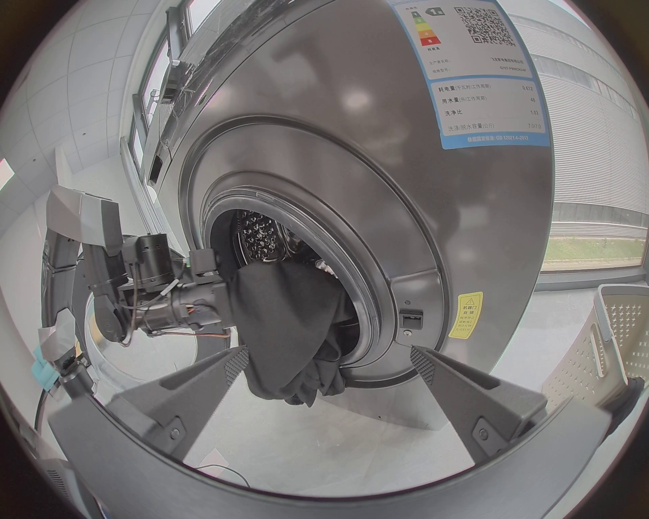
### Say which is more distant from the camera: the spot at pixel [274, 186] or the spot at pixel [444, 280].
The spot at pixel [274, 186].

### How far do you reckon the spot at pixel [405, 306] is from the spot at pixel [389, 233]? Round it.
About 7 cm.

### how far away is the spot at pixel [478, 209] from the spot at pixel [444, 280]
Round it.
About 5 cm.

